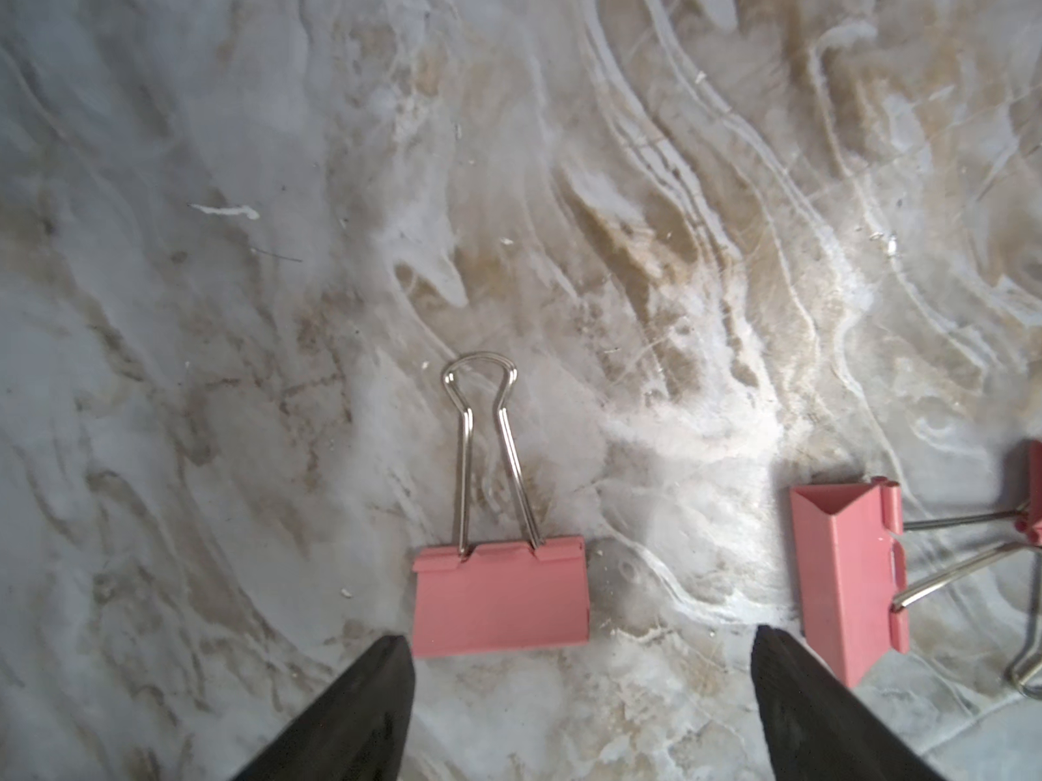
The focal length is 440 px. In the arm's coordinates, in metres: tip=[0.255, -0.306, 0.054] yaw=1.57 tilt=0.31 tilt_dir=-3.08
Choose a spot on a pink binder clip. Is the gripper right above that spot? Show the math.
Pink binder clip: pixel (501, 595)
Going straight down, the gripper lands at: (585, 570)
Error right in the image ≈ -0.025 m
Error up in the image ≈ -0.005 m
Image right, in the arm's axes = (cos(yaw), sin(yaw)) = (cos(1.57), sin(1.57)) = (0.001, 1.000)
Image up, in the arm's axes = (-sin(yaw), cos(yaw)) = (-1.000, 0.001)
Move = error right * image right + error up * image up = -0.025 * (0.001, 1.000) + (-0.005) * (-1.000, 0.001) = (0.005, -0.025) m
Target = tip + move = (0.255, -0.306) + (0.005, -0.025) = (0.260, -0.331) m
Length of the move = sqrt(0.005^2 + (-0.025)^2) = 0.025 m
Lined up (within 0.02 m)? 0.025 >= 0.02, so no
